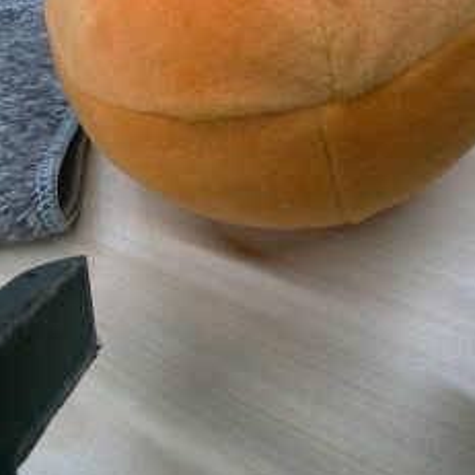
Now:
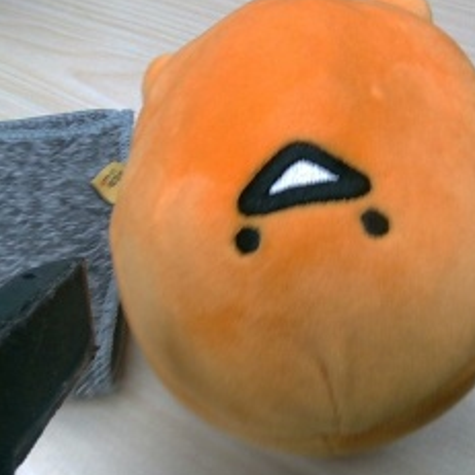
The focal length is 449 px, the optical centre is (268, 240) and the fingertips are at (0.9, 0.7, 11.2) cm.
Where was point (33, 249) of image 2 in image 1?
out of view
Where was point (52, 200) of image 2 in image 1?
out of view
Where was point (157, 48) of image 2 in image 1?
out of view
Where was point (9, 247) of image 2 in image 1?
out of view
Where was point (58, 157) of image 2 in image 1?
[7, 27]
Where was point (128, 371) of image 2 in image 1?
[86, 218]
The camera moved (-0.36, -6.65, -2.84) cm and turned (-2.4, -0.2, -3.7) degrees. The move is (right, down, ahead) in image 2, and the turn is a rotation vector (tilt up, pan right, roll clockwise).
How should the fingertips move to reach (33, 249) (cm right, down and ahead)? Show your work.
Same point in image 1: out of view, so can't triangulate
Depth by eye ≈ 18.4 cm
Right of the camera = (x - centre x) × depth / focal length = (33 - 268) × 18.4 / 449 = -9.6 cm
Down from the camera = (y - centre y) × depth / focal length = (249 - 240) × 18.4 / 449 = 0.4 cm
From the fingertips = (right, down, depth) - fingertips = (-9.6, 0.4, 18.4) - (0.9, 0.7, 11.2) = (-10.5, -0.3, 7.2) cm
Between the fingers? no
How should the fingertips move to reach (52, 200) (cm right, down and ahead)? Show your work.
Same point in image 1: out of view, so can't triangulate
Depth by eye ≈ 19.8 cm
Right of the camera = (x - centre x) × depth / focal length = (52 - 268) × 19.8 / 449 = -9.5 cm
Down from the camera = (y - centre y) × depth / focal length = (200 - 240) × 19.8 / 449 = -1.8 cm
From the fingertips = (right, down, depth) - fingertips = (-9.5, -1.8, 19.8) - (0.9, 0.7, 11.2) = (-10.4, -2.5, 8.6) cm
Between the fingers? no
